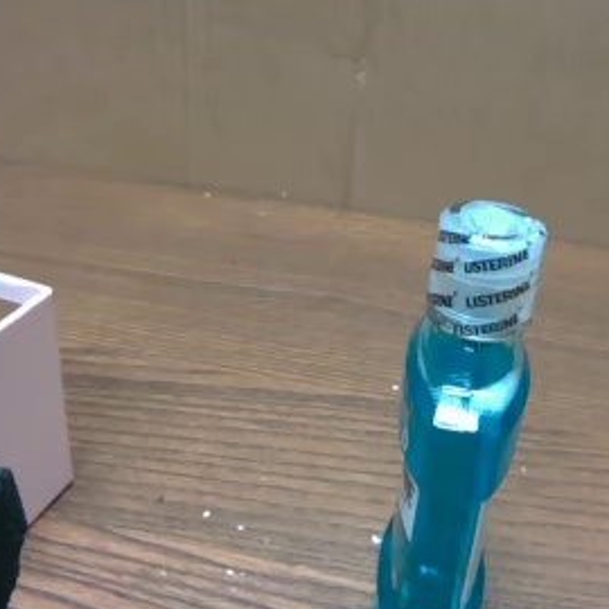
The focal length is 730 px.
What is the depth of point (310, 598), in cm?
29.1
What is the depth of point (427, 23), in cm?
55.7
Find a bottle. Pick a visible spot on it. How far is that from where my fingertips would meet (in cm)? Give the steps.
Where the fingertips would meet: at (357, 509), depth ~ 9.5 cm
Bottle: at (468, 368), depth ~ 20.5 cm
Forward = object depth - fingertip depth = 20.5 - 9.5 = 11.0 cm
Right of the fingertips ~ 3.1 cm
Down from the fingertips ~ 0.1 cm
Total distance = sqrt(forward**2 + right**2 + down**2) = sqrt(11.0**2 + 3.1**2 + 0.1**2) = 11.4 cm
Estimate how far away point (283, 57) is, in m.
0.587
